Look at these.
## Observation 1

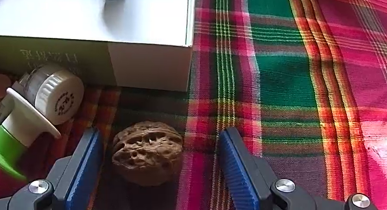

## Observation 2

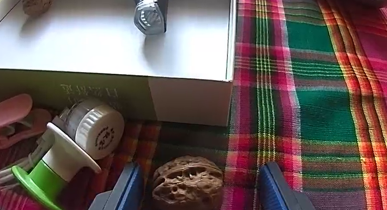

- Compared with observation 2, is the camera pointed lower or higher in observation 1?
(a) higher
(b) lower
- (b) lower
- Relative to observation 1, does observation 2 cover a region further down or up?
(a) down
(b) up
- (b) up
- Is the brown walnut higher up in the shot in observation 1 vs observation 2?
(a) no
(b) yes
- (b) yes
